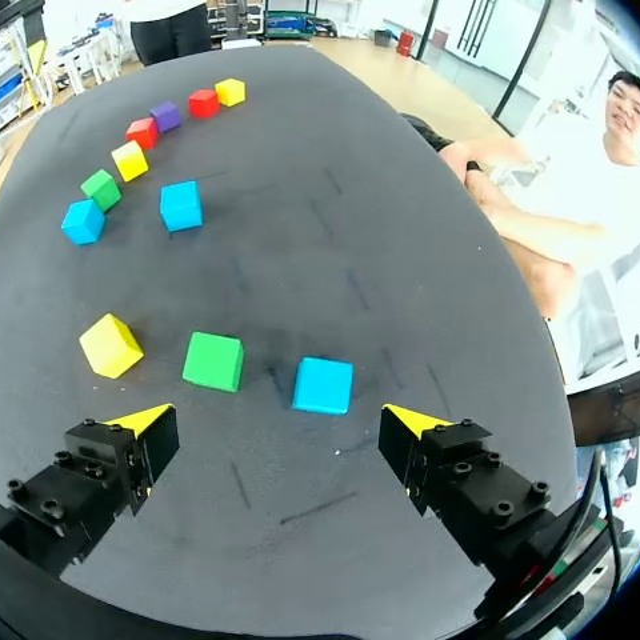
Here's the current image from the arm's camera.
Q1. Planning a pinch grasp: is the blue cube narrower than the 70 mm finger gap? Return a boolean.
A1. true

